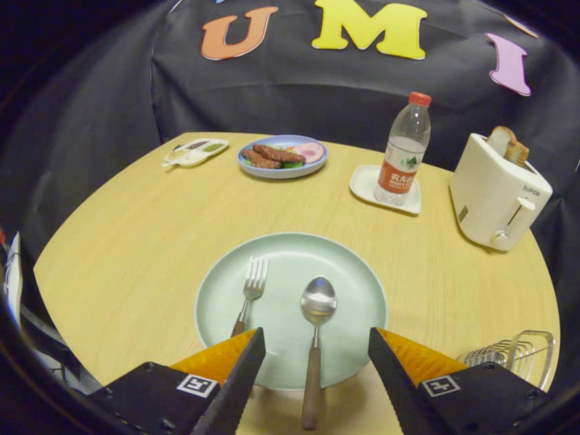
The plate at (355, 291) is at a depth of 9.0 inches.
From the camera's viewpoint, the closer of the surface at (367, 253) and the surface at (459, 342) is the surface at (459, 342).
From where the picture was taken, the spoon at (314, 340) is about 7.3 inches away.
